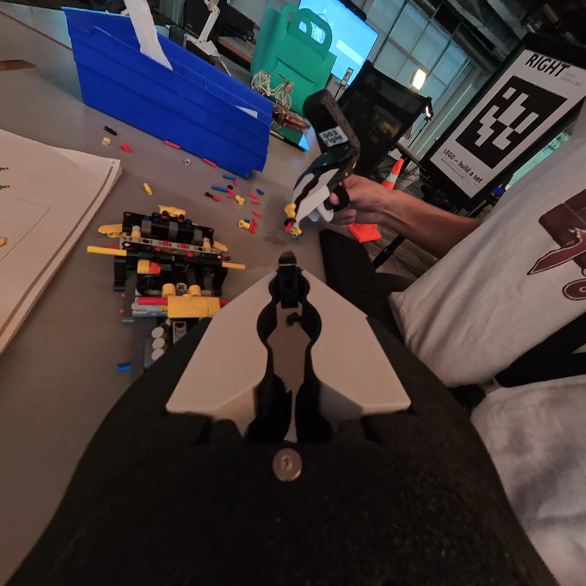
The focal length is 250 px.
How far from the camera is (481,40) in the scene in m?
4.761

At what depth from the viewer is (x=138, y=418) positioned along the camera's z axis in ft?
0.201

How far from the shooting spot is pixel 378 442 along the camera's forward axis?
0.059m

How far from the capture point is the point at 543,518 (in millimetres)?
168

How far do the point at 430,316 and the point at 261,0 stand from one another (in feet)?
24.683

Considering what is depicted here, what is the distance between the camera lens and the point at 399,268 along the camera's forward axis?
2.289 metres

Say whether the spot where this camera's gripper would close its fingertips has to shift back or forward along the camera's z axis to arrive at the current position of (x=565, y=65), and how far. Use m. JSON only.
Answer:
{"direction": "forward", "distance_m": 0.340}

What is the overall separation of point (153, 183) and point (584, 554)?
0.510 m

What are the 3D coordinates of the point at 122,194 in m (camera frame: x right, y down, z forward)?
(-0.201, -0.115, 0.289)

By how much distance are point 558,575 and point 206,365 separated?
0.264 metres

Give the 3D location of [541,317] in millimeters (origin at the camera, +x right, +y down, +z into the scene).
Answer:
(212, 21, 210)

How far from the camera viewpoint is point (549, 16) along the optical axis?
3.697 metres

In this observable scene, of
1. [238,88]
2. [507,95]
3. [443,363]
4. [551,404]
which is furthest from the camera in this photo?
[507,95]

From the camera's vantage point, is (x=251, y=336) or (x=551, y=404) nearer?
(x=251, y=336)

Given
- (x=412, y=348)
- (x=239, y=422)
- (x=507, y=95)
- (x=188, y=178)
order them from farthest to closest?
(x=507, y=95) → (x=188, y=178) → (x=412, y=348) → (x=239, y=422)

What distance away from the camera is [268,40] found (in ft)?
3.397

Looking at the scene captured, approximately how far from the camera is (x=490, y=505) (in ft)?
0.156

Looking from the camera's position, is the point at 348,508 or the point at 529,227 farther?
the point at 529,227

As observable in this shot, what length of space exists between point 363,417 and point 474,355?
0.242 meters

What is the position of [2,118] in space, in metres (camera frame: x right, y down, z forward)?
(-0.330, -0.198, 0.279)

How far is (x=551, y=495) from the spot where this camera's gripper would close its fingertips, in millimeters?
234

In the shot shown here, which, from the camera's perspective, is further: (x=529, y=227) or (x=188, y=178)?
(x=188, y=178)

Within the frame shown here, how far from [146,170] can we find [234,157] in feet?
0.504

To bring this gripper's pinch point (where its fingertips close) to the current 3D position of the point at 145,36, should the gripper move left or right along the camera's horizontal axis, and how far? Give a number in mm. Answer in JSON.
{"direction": "left", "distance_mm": 191}

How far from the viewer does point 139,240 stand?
0.224m

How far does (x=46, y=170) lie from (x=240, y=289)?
9.26 inches

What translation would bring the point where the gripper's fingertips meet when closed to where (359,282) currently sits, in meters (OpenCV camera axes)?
(0.100, -0.002, 0.218)
